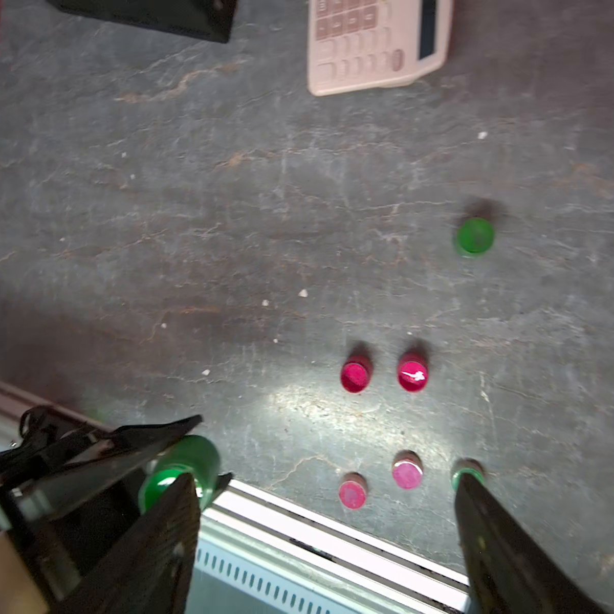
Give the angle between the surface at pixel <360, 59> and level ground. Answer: 11 degrees
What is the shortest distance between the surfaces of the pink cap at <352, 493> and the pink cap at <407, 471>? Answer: 3.6 centimeters
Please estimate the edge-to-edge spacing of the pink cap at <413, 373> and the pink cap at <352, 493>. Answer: 12.1 centimeters
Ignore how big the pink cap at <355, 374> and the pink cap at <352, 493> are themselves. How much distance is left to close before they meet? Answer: 10.3 centimeters
